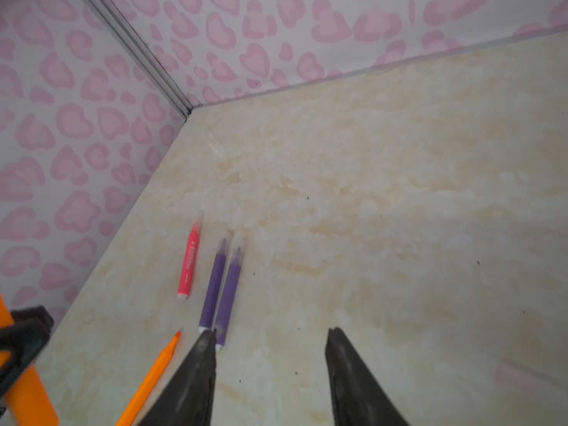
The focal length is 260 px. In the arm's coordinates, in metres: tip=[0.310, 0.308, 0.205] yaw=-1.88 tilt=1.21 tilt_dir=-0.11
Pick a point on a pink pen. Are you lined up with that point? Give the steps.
Pink pen: at (193, 242)
Going straight down, the gripper lands at: (370, 390)
Offset right in the picture: about -0.228 m
Offset up in the picture: about 0.195 m
Picture right, in the arm's axes = (cos(yaw), sin(yaw)) = (cos(-1.88), sin(-1.88)) = (-0.304, -0.953)
Picture up, in the arm's axes = (-sin(yaw), cos(yaw)) = (0.953, -0.304)
Move = offset right * picture right + offset up * picture up = -0.228 * (-0.304, -0.953) + 0.195 * (0.953, -0.304) = (0.255, 0.158) m
Target = tip + move = (0.310, 0.308) + (0.255, 0.158) = (0.565, 0.466) m
Length of the move = sqrt(0.255^2 + 0.158^2) = 0.300 m
Lined up (within 0.02 m)? 0.300 >= 0.02, so no
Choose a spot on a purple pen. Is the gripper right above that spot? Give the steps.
Purple pen: at (239, 244)
Going straight down, the gripper lands at: (370, 390)
Offset right in the picture: about -0.143 m
Offset up in the picture: about 0.173 m
Picture right, in the arm's axes = (cos(yaw), sin(yaw)) = (cos(-1.88), sin(-1.88)) = (-0.304, -0.953)
Picture up, in the arm's axes = (-sin(yaw), cos(yaw)) = (0.953, -0.304)
Move = offset right * picture right + offset up * picture up = -0.143 * (-0.304, -0.953) + 0.173 * (0.953, -0.304) = (0.208, 0.084) m
Target = tip + move = (0.310, 0.308) + (0.208, 0.084) = (0.518, 0.392) m
Length of the move = sqrt(0.208^2 + 0.084^2) = 0.224 m
Lined up (within 0.02 m)? 0.224 >= 0.02, so no
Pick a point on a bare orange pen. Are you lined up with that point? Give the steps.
Bare orange pen: at (137, 402)
Going straight down, the gripper lands at: (370, 390)
Offset right in the picture: about -0.274 m
Offset up in the picture: about 0.000 m
Picture right, in the arm's axes = (cos(yaw), sin(yaw)) = (cos(-1.88), sin(-1.88)) = (-0.304, -0.953)
Picture up, in the arm's axes = (-sin(yaw), cos(yaw)) = (0.953, -0.304)
Move = offset right * picture right + offset up * picture up = -0.274 * (-0.304, -0.953) + 0.000 * (0.953, -0.304) = (0.083, 0.261) m
Target = tip + move = (0.310, 0.308) + (0.083, 0.261) = (0.393, 0.569) m
Length of the move = sqrt(0.083^2 + 0.261^2) = 0.274 m
Lined up (within 0.02 m)? 0.274 >= 0.02, so no
